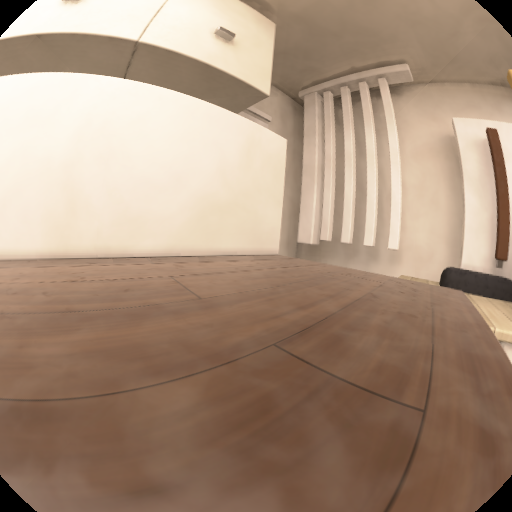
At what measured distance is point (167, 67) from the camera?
21.85 inches

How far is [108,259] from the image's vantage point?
0.465 meters

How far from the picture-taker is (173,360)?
13.1 cm

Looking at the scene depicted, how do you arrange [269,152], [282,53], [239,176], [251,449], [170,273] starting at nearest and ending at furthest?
[251,449] < [170,273] < [239,176] < [269,152] < [282,53]

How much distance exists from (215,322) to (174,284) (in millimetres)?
156

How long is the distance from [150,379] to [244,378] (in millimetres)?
64

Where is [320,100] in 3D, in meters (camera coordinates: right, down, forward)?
(0.669, -1.613, 1.601)

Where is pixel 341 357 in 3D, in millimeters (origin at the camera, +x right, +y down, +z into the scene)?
(74, 88, 151)

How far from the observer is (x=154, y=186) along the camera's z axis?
538mm

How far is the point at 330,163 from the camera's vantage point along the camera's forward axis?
1571 millimetres

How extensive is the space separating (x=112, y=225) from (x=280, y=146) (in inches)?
30.81

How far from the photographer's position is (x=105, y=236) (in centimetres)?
46.2

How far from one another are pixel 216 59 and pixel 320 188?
139.3 centimetres

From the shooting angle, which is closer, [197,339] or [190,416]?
[190,416]

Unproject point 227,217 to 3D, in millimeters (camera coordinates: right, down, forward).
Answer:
(-105, -142, 735)

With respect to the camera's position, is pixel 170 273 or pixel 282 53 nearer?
pixel 170 273

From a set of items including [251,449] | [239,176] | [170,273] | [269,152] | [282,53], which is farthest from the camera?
[282,53]

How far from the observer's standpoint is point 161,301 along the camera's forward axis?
0.802 ft

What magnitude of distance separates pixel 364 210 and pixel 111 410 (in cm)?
199.8

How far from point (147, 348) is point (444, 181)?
6.556 feet

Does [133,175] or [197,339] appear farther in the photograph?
[133,175]

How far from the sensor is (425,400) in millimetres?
79

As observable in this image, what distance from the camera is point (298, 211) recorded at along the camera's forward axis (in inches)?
87.32
